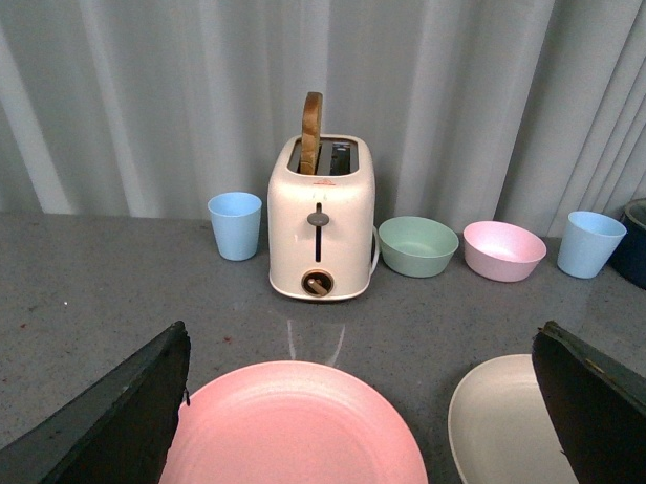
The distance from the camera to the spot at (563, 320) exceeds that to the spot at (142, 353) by 18.3 in.
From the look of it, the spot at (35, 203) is 30.2 in from the camera.
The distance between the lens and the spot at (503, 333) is 20.5 in.
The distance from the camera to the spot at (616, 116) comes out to 24.2 in.
